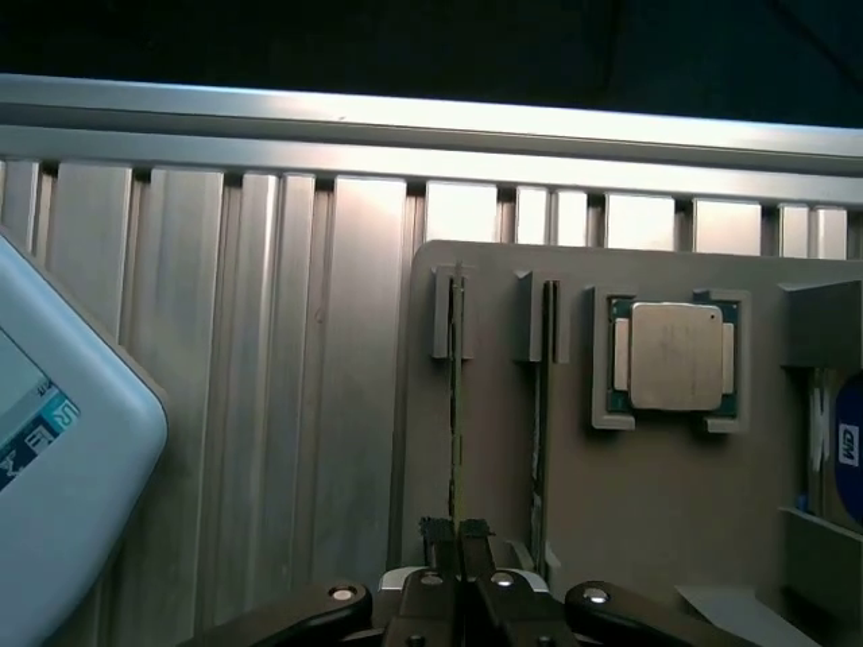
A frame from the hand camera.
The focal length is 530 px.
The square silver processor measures 37 mm across.
